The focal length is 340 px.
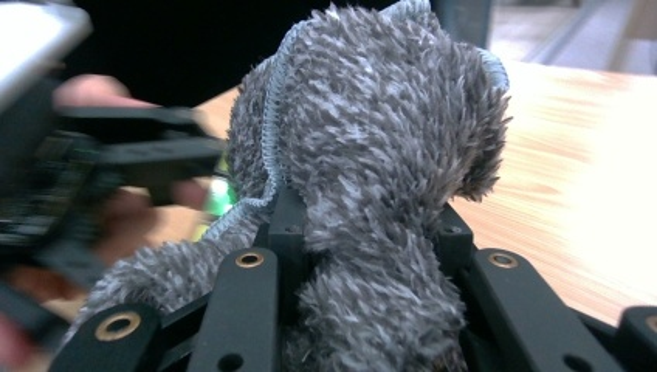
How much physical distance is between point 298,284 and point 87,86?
15.7cm

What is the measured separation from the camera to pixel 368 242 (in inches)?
2.77

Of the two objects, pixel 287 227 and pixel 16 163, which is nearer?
pixel 287 227

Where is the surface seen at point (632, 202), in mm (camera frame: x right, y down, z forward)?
(224, 12, 245)

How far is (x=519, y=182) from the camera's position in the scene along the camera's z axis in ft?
0.921

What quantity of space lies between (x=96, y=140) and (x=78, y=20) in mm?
57

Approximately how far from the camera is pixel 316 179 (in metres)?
0.080

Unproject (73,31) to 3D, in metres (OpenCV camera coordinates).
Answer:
(-0.073, -0.044, 0.097)

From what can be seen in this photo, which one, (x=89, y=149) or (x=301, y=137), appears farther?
(x=89, y=149)

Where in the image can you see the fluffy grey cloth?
[372, 155]

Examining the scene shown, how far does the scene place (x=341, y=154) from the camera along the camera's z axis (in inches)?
3.00

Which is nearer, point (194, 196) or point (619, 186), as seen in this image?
point (194, 196)

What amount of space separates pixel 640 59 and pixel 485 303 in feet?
5.388

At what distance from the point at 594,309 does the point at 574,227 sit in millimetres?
65

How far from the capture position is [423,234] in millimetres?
74

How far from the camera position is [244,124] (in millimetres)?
112

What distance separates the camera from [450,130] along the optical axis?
0.074 meters

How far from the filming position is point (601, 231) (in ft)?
0.756
